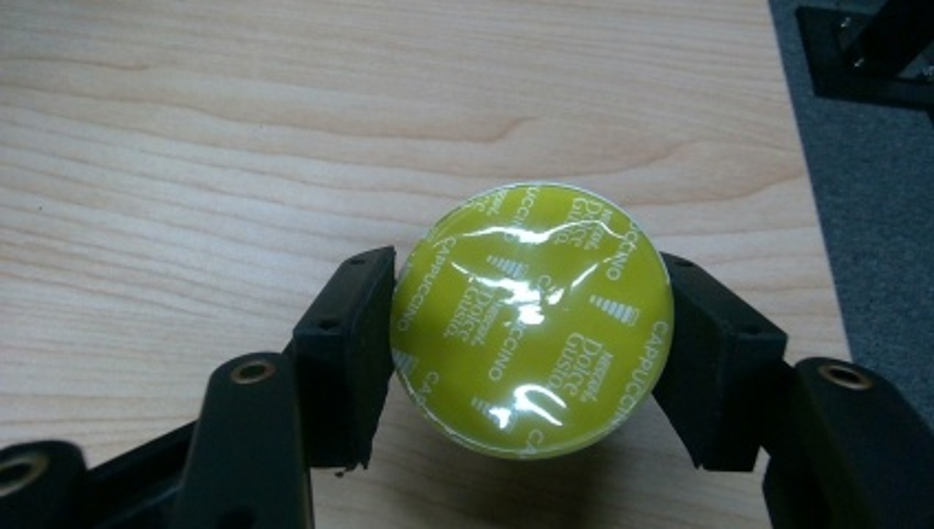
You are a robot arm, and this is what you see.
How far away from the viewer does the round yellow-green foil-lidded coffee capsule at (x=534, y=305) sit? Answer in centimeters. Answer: Looks like 8.4 cm.
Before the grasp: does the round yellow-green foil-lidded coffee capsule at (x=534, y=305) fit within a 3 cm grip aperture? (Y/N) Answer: N
